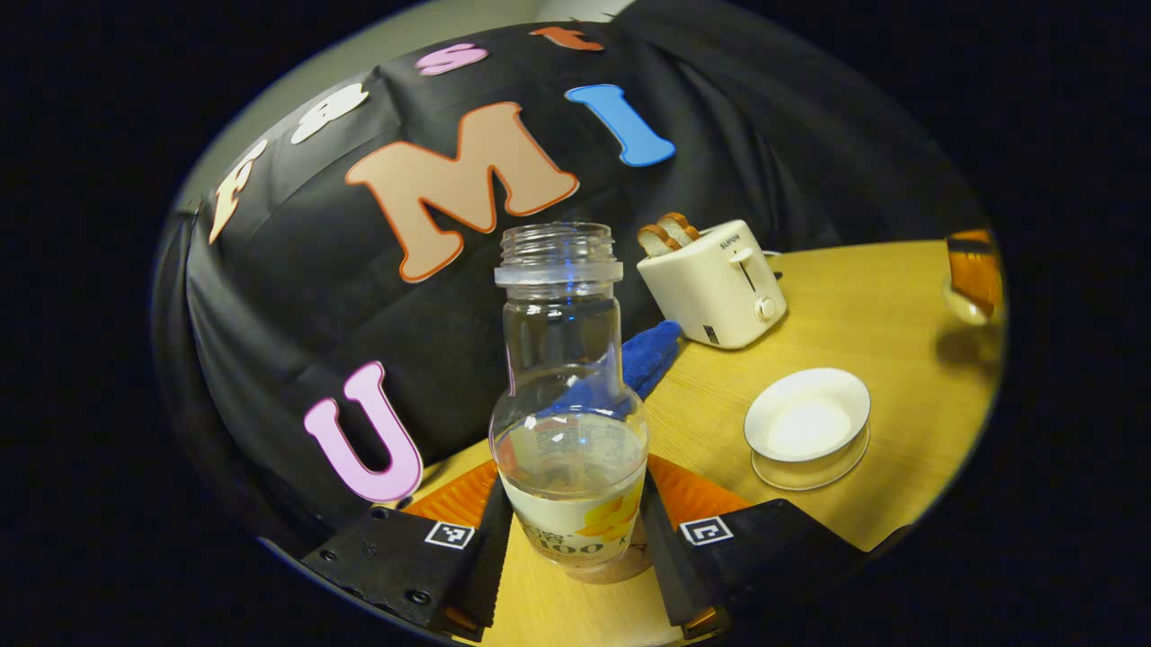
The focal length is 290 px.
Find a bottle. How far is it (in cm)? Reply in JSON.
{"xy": [569, 423], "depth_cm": 8.1}
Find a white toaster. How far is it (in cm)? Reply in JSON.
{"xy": [713, 286], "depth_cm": 30.9}
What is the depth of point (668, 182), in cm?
54.3
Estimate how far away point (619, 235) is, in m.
0.54
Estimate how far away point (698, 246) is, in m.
0.30
